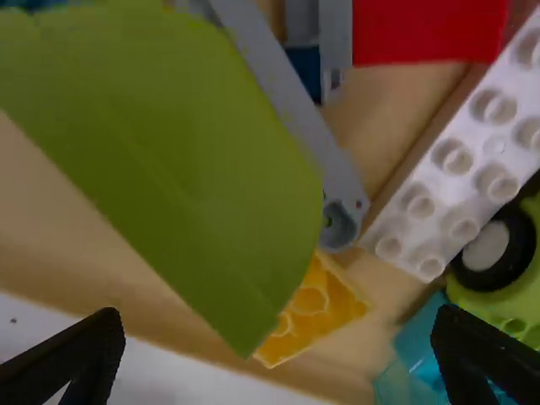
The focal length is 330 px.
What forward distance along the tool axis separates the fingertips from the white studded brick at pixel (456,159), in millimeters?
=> About 21mm
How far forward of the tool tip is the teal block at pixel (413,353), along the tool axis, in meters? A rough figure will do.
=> About 0.02m
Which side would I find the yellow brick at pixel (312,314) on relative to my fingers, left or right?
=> Right
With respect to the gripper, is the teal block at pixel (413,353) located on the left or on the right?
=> Right
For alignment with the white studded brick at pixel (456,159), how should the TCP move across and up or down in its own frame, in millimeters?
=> 51mm to the right; 43mm up
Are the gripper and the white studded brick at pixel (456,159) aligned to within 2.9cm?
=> No
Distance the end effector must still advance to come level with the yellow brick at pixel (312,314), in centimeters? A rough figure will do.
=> About 2cm
